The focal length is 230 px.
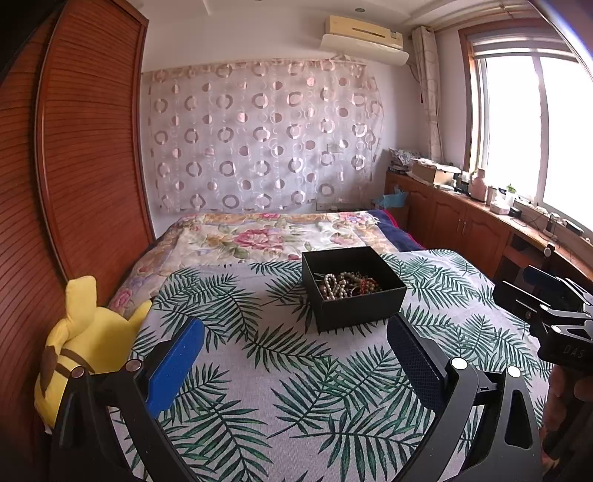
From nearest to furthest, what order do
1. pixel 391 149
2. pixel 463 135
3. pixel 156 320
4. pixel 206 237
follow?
pixel 156 320 → pixel 206 237 → pixel 463 135 → pixel 391 149

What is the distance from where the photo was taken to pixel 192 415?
0.178 m

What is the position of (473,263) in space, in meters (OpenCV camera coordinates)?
(1.171, 0.073, 1.167)

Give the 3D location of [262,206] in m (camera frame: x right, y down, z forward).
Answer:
(-0.319, -0.442, 2.152)

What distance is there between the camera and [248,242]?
1.164 meters

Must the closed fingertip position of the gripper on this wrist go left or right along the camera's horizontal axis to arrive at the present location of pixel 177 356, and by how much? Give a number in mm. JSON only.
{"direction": "left", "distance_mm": 50}

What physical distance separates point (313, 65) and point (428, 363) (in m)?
2.313

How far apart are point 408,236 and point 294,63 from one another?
5.852 ft

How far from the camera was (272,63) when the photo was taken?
1.520 meters

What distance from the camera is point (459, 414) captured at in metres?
0.039

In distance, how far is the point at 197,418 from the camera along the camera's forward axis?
6.91 inches

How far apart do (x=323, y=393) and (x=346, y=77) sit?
2341mm

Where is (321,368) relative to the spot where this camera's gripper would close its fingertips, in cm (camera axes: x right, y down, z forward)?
(3.0, 10.2, 11.4)

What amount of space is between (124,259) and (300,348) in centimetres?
102.3

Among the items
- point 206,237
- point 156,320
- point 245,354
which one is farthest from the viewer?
point 206,237

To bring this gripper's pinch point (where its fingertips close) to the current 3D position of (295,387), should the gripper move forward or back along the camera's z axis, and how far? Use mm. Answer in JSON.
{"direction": "forward", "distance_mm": 90}

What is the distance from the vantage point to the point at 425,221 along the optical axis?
1652mm

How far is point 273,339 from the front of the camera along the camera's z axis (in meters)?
0.283

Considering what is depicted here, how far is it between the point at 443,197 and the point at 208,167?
1999 millimetres

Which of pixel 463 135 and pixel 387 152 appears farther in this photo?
pixel 387 152

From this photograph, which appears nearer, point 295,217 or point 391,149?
point 295,217

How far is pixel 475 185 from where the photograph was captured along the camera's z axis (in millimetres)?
1259

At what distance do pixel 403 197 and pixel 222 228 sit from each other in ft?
5.044

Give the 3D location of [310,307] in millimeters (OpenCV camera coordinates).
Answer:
(22, 84, 340)

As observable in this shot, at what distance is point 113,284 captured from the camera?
75.5 cm

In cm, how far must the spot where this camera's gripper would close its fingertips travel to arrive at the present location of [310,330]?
18.4

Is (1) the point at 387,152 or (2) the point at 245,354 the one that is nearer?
(2) the point at 245,354
